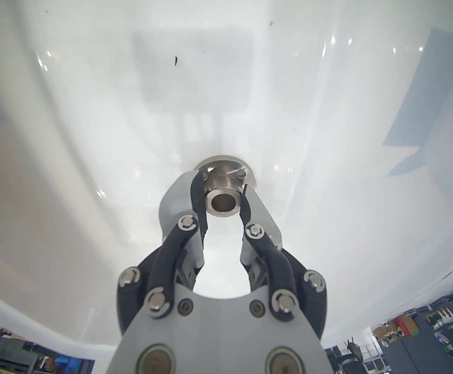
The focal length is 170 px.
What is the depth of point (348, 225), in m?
0.198
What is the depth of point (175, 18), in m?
0.082
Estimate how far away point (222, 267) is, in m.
0.225
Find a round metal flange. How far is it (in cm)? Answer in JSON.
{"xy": [225, 174], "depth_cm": 12.6}
